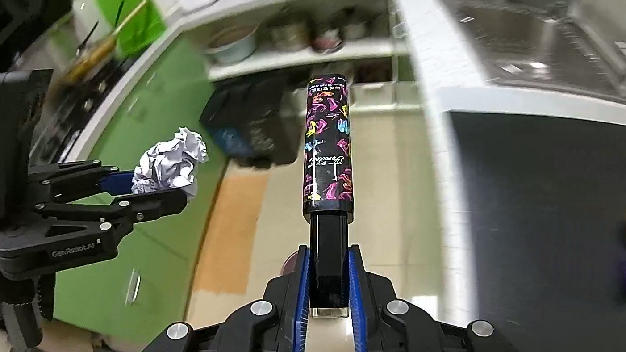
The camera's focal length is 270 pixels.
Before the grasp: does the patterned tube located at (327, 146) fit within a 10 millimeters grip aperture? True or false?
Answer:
false
